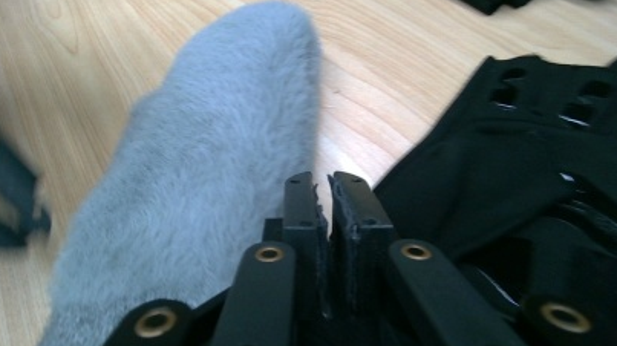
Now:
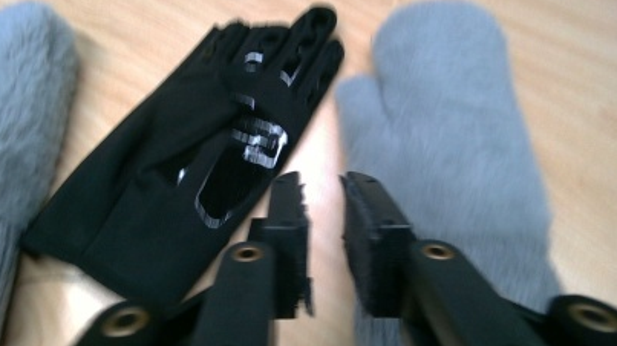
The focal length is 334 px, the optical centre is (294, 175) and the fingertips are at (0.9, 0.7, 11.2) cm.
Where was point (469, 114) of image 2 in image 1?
out of view
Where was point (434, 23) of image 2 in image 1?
out of view
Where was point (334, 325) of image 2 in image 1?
out of view
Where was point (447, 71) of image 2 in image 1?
out of view
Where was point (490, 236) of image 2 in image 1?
out of view
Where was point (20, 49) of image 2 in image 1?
[284, 59]
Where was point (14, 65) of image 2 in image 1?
[278, 78]
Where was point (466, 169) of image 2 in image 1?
out of view
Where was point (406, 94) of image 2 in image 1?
out of view
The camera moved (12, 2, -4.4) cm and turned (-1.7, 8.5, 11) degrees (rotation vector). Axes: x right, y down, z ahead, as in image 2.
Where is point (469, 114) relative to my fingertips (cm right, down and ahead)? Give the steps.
Same point in image 1: out of view, so can't triangulate
Estimated depth ≈ 18.5 cm
Right of the camera = (x - centre x) × depth / focal length = (469 - 294) × 18.5 / 334 = 9.7 cm
Down from the camera = (y - centre y) × depth / focal length = (114 - 175) × 18.5 / 334 = -3.4 cm
From the fingertips = (right, down, depth) - fingertips = (9.7, -3.4, 18.5) - (0.9, 0.7, 11.2) = (8.8, -4.1, 7.3) cm
Is that point where the fingertips would close? no
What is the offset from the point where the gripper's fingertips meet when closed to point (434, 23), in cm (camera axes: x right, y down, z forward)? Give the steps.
Same point in image 1: out of view, so can't triangulate
Estimated depth ≈ 20.8 cm
Right of the camera = (x - centre x) × depth / focal length = (434 - 294) × 20.8 / 334 = 8.7 cm
Down from the camera = (y - centre y) × depth / focal length = (23 - 175) × 20.8 / 334 = -9.5 cm
From the fingertips = (right, down, depth) - fingertips = (8.7, -9.5, 20.8) - (0.9, 0.7, 11.2) = (7.8, -10.2, 9.6) cm
Is that point where the fingertips would close? no
